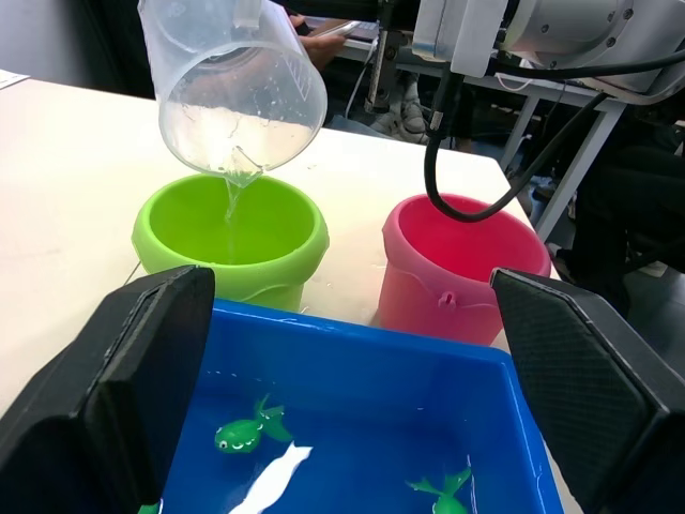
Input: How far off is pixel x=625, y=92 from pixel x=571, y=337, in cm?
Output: About 22.4cm.
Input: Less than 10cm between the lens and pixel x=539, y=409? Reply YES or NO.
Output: YES.
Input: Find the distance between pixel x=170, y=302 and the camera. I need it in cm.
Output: About 7.0cm.
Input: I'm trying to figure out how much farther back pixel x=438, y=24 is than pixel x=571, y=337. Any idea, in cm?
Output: About 10.6cm.
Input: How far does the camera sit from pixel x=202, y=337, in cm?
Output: About 8.9cm.
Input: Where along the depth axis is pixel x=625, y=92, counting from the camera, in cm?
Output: About 22.7cm.
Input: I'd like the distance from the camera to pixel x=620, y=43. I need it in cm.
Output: About 20.7cm.
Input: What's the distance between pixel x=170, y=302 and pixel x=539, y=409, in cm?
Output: About 6.9cm.
